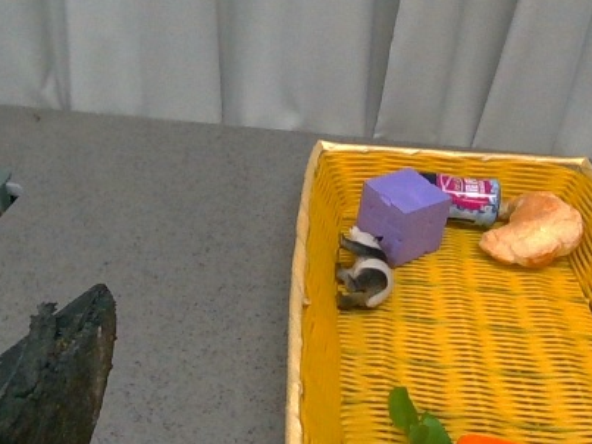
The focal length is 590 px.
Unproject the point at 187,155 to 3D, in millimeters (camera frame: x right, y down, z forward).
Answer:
(-130, -80, 699)

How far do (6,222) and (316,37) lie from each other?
39.3 cm

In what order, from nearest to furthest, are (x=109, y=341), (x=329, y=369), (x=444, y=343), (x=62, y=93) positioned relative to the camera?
(x=109, y=341) < (x=329, y=369) < (x=444, y=343) < (x=62, y=93)

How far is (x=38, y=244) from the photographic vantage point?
55.2 centimetres

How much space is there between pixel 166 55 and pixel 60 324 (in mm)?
679

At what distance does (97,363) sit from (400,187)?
45.7cm

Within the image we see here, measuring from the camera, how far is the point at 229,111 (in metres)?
0.769

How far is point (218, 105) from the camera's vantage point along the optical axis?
29.75 inches

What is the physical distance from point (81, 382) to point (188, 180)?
57.7cm

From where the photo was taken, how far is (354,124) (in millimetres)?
745

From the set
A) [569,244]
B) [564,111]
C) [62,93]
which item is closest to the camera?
[569,244]

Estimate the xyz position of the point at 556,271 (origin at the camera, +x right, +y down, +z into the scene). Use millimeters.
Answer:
(240, 45, 539)

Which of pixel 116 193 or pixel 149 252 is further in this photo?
pixel 116 193

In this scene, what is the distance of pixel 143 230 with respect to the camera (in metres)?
0.576

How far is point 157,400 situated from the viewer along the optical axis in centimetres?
41.5

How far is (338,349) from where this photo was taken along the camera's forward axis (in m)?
0.446

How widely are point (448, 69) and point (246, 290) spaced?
14.87 inches

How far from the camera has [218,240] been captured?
0.568 metres

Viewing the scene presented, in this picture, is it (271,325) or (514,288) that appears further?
(514,288)

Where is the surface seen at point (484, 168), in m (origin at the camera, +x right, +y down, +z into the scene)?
(0.195, -0.056, 0.605)

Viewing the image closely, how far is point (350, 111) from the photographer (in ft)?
2.408

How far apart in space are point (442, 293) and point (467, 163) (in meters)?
0.162
